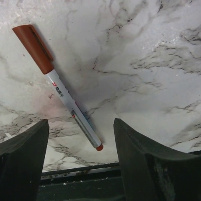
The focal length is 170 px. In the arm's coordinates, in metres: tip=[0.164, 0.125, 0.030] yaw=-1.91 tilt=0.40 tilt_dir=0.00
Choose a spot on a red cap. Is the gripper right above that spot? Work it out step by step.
Red cap: pixel (37, 51)
Spot straight below the gripper: (83, 115)
Gap right in the picture: about -0.035 m
Gap up in the picture: about 0.061 m
Picture right, in the arm's axes = (cos(yaw), sin(yaw)) = (cos(-1.91), sin(-1.91)) = (-0.333, -0.943)
Picture up, in the arm's axes = (-sin(yaw), cos(yaw)) = (0.943, -0.333)
Move = gap right * picture right + gap up * picture up = -0.035 * (-0.333, -0.943) + 0.061 * (0.943, -0.333) = (0.069, 0.013) m
Target = tip + move = (0.164, 0.125) + (0.069, 0.013) = (0.233, 0.138) m
Length of the move = sqrt(0.069^2 + 0.013^2) = 0.070 m
Lined up (within 0.02 m)? 0.070 >= 0.02, so no
